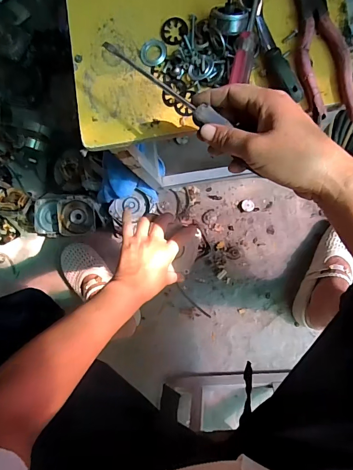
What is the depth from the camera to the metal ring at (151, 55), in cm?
43.2
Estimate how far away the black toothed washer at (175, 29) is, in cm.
42.9
